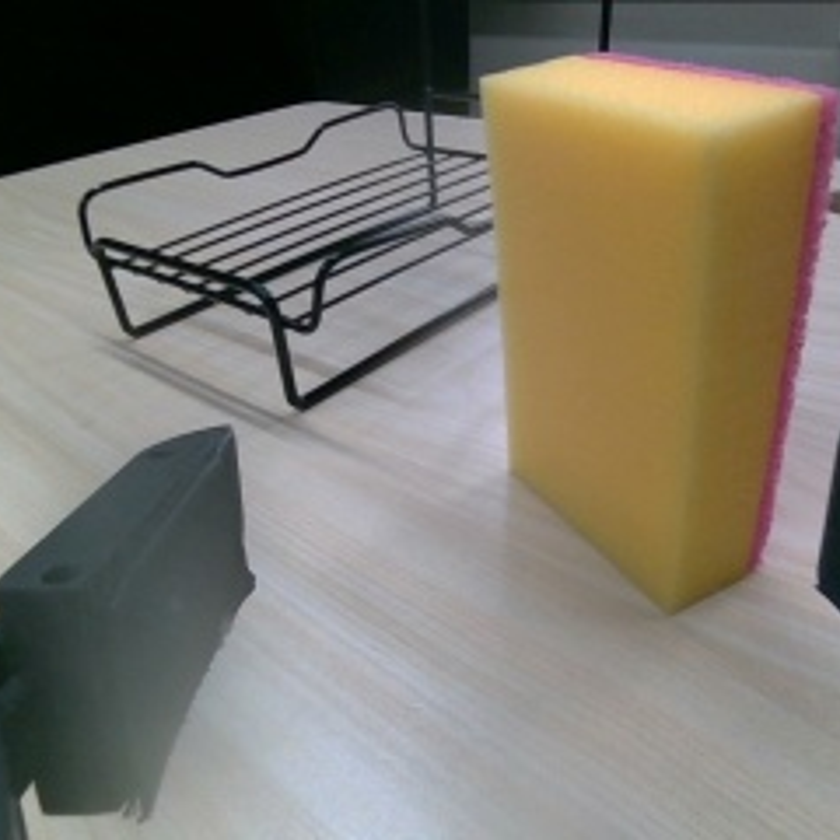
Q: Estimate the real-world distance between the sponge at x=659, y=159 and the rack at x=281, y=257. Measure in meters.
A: It's about 0.291 m.
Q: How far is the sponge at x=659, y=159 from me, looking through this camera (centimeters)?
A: 12.7 cm.
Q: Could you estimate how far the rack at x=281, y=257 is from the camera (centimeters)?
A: 38.7 cm from the camera.
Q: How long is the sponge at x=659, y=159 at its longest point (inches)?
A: It's 4.4 in long.
